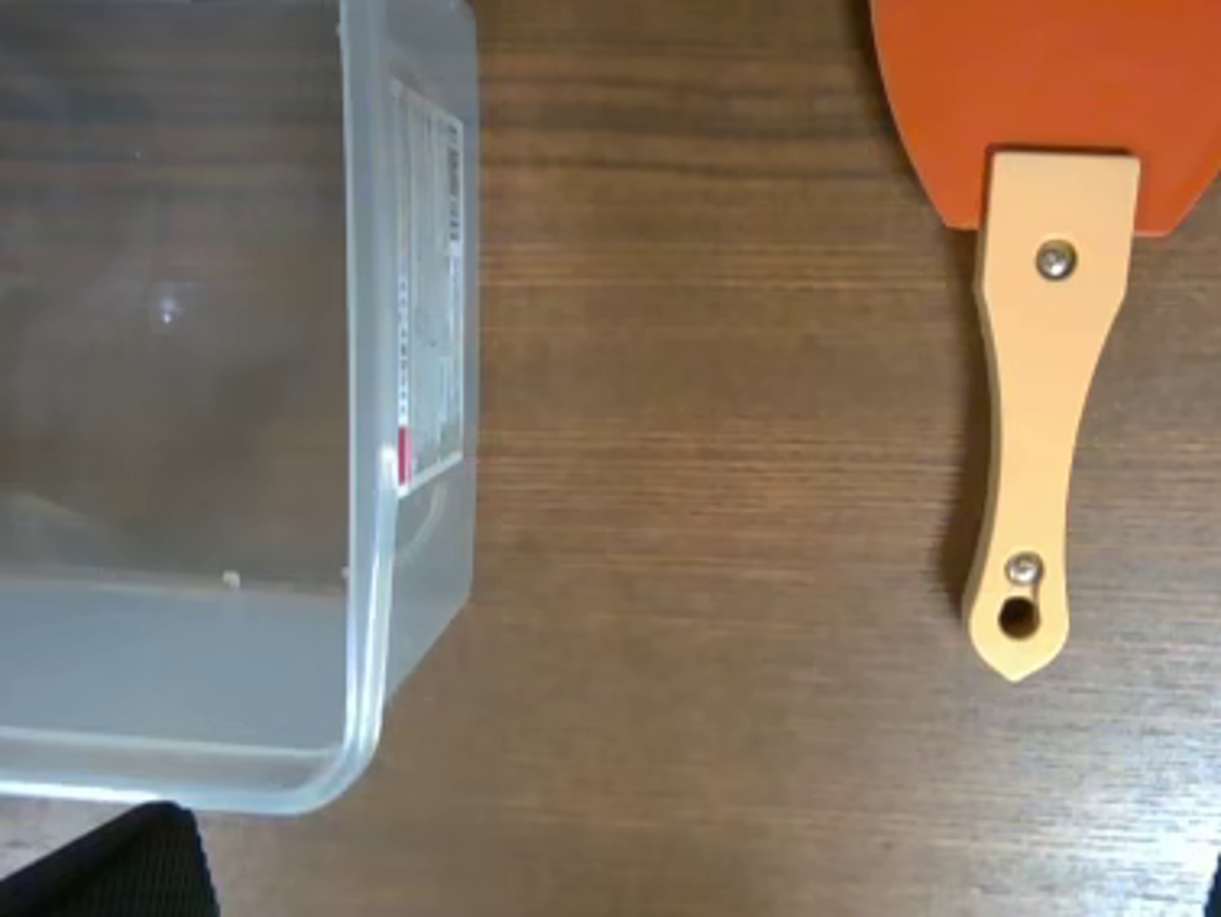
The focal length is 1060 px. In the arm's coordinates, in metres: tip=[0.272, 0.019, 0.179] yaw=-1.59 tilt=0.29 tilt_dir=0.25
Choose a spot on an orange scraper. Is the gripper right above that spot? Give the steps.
Orange scraper: pixel (1080, 34)
Where the gripper would land: (761, 500)
Offset right in the image ~ 0.073 m
Offset up in the image ~ 0.114 m
Image right, in the arm's axes = (cos(yaw), sin(yaw)) = (cos(-1.59), sin(-1.59)) = (-0.019, -1.000)
Image up, in the arm's axes = (-sin(yaw), cos(yaw)) = (1.000, -0.019)
Move = offset right * image right + offset up * image up = 0.073 * (-0.019, -1.000) + 0.114 * (1.000, -0.019) = (0.113, -0.075) m
Target = tip + move = (0.272, 0.019) + (0.113, -0.075) = (0.385, -0.056) m
Distance to move = sqrt(0.113**2 + (-0.075)**2) = 0.136 m
Lined up (within 0.02 m)? 0.136 >= 0.02, so no
